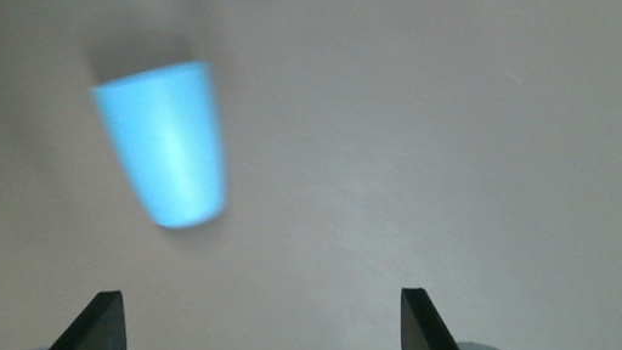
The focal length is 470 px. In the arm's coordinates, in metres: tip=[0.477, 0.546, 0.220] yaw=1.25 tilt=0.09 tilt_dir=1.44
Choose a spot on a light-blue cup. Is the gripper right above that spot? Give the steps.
Light-blue cup: pixel (160, 114)
Where the gripper would land: (255, 173)
Offset right in the image ≈ -0.062 m
Offset up in the image ≈ 0.053 m
Image right, in the arm's axes = (cos(yaw), sin(yaw)) = (cos(1.25), sin(1.25)) = (0.315, 0.949)
Image up, in the arm's axes = (-sin(yaw), cos(yaw)) = (-0.949, 0.315)
Move = offset right · image right + offset up · image up = -0.062 · (0.315, 0.949) + 0.053 · (-0.949, 0.315) = (-0.070, -0.042) m
Goal = tip + move = (0.477, 0.546) + (-0.070, -0.042) = (0.407, 0.504) m
Distance to move = √((-0.070)² + (-0.042)²) = 0.082 m
Lined up (within 0.02 m)? 0.082 ≥ 0.02, so no
